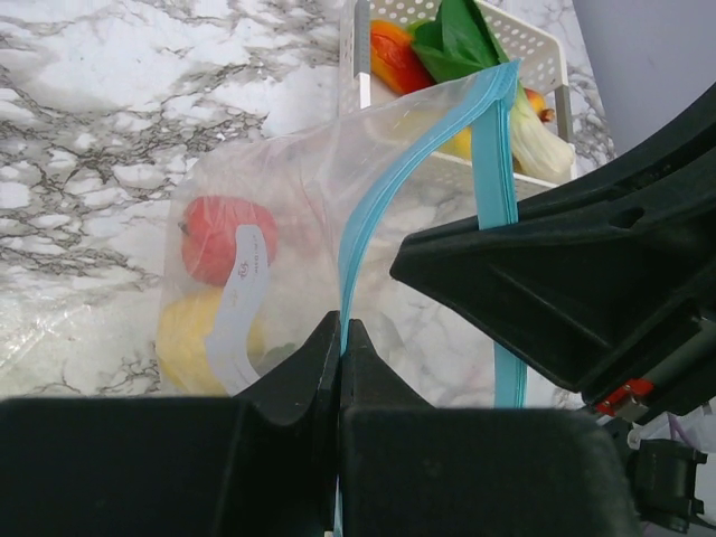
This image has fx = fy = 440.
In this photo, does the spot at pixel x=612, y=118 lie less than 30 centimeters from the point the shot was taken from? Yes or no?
No.
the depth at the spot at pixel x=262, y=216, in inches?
About 8.7 inches.
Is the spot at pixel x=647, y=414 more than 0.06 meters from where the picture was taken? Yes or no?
Yes.
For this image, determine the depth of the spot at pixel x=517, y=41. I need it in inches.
About 21.7 inches.
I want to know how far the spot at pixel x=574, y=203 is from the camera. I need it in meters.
About 0.145 meters.
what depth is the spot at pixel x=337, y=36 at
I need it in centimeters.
About 49.7 centimeters.
